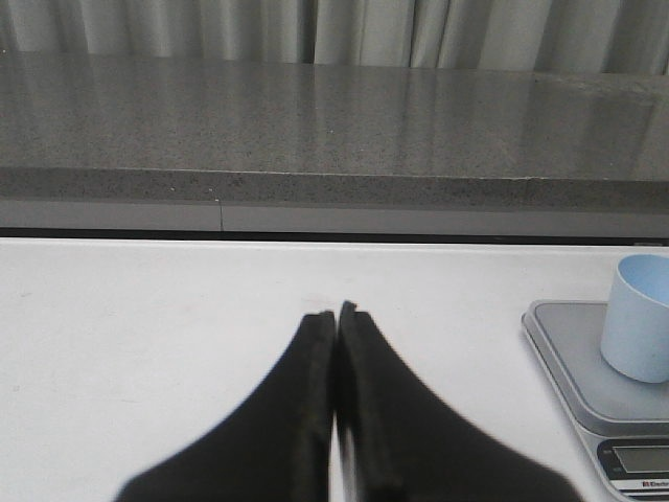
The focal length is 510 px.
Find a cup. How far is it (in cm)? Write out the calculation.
Pixel: (635, 339)
Edges: (635, 255), (635, 379)
Apparent size = 379 - 255 = 124 px
Actual size: about 9.9 cm
Distance from the camera = focal length * actual size / apparent size = 510 * 9.9 / 124 = 40.7 cm
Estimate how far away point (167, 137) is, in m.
0.69
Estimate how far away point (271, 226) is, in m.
0.65
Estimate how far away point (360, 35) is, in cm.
111.5
